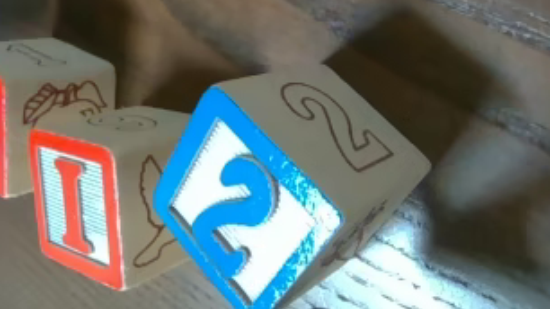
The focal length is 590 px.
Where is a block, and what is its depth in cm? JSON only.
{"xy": [293, 169], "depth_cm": 8.2}
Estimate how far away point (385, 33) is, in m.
0.103
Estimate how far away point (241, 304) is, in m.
0.094
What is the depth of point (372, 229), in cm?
10.1
